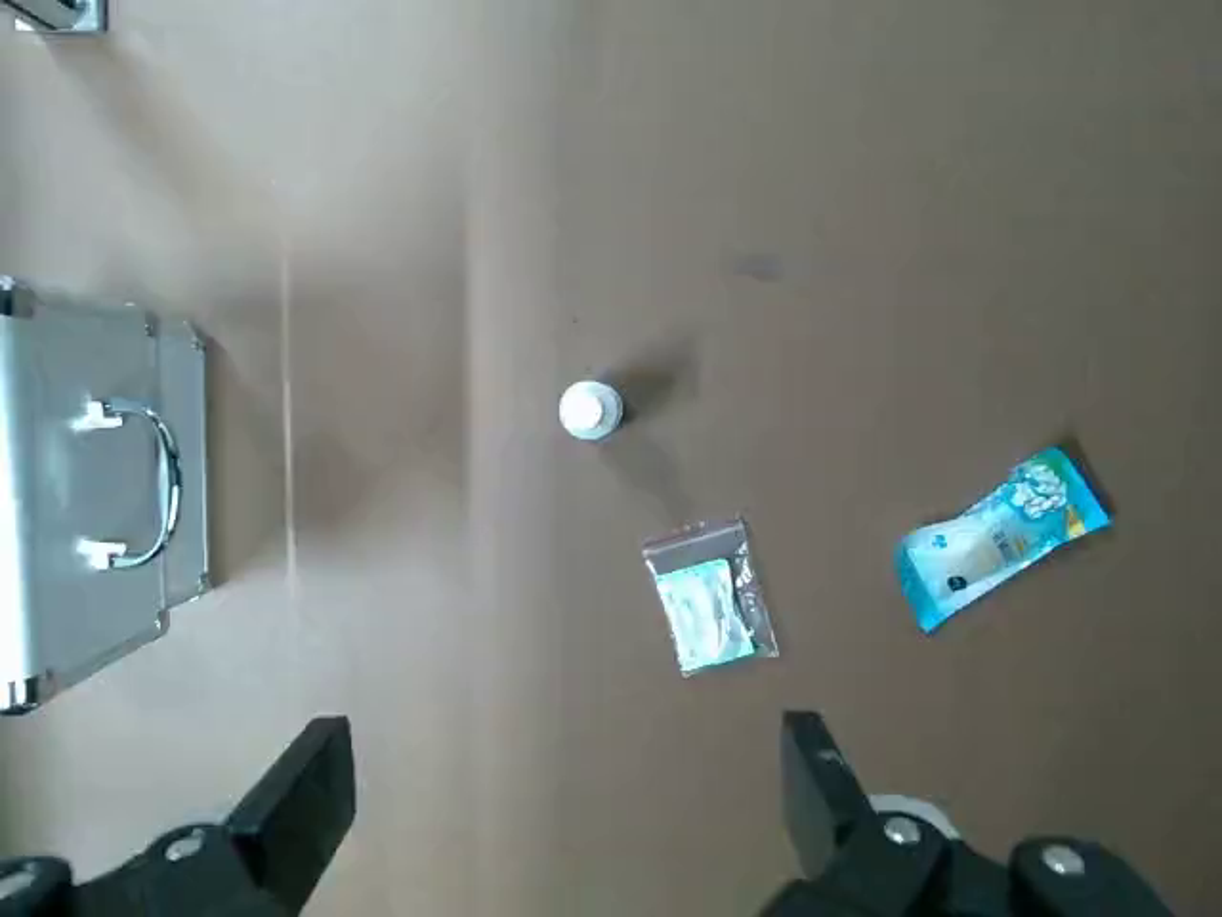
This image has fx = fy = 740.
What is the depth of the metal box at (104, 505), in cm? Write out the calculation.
Actual size ≈ 26.5 cm
Endpoints: (104, 308), (104, 665)
Size in pixels = 665 − 308 = 357 px
Distance from the camera = focal length × actual size / size in pixels = 740 × 26.5 / 357 = 54.9 cm
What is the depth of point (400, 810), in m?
0.693
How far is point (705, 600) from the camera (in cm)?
64.8
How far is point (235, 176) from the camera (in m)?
0.657
